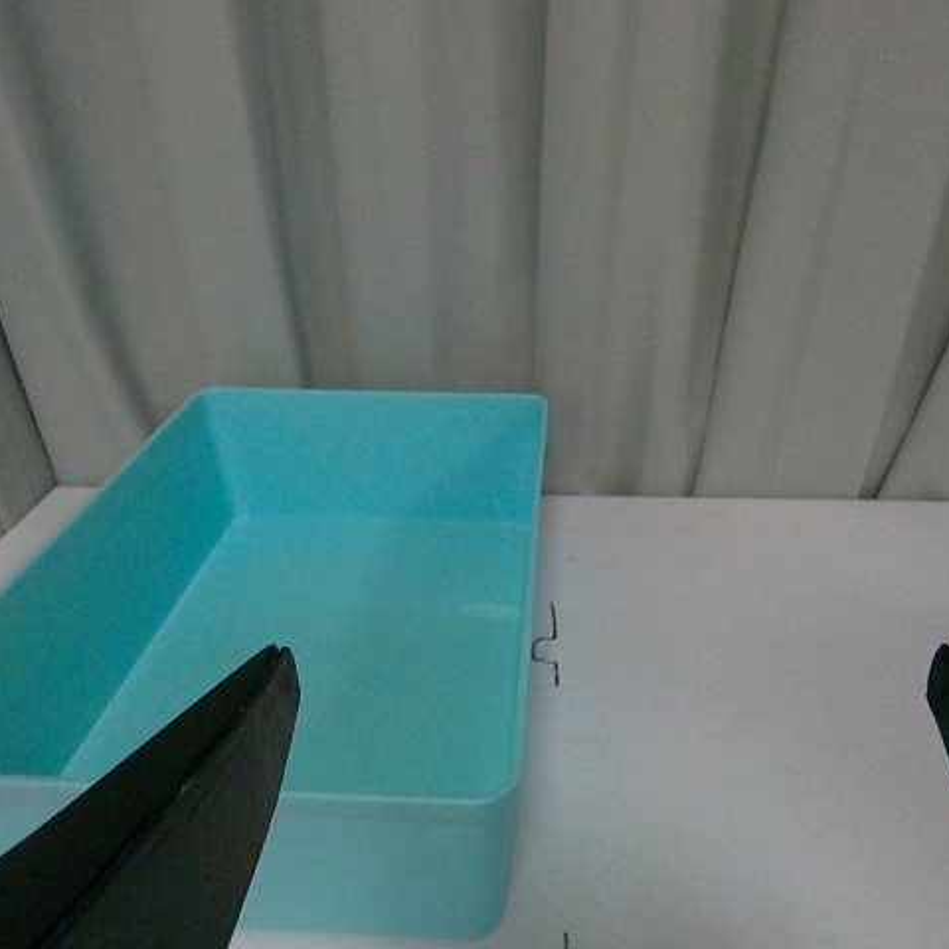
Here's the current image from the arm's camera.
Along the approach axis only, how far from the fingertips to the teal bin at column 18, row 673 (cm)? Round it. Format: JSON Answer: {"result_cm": 20}
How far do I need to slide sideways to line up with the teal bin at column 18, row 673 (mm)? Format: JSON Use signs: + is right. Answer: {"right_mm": -248}
